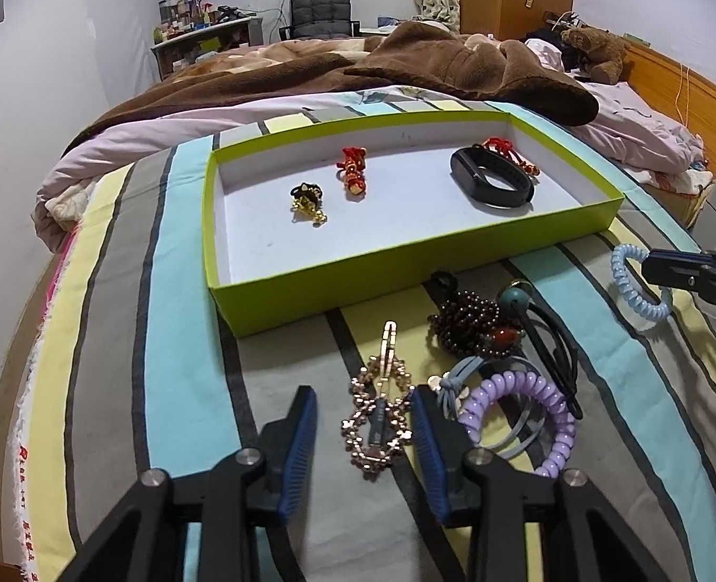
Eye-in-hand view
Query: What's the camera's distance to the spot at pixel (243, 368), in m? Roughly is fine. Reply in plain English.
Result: Along the camera's viewing axis, the spot at pixel (243, 368) is 0.13m out.
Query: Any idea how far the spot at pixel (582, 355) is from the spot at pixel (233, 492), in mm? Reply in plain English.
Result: From the spot at pixel (582, 355) to the spot at pixel (233, 492) it is 158mm.
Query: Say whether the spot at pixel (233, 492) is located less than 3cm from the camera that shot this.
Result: no
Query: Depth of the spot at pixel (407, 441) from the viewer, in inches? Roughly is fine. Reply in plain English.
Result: The spot at pixel (407, 441) appears at a camera distance of 4in.
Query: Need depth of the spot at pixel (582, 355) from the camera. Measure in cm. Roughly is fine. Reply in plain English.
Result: The spot at pixel (582, 355) lies at roughly 13cm from the camera.
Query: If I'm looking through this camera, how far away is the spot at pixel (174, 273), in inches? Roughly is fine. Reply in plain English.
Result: The spot at pixel (174, 273) is at a depth of 7in.
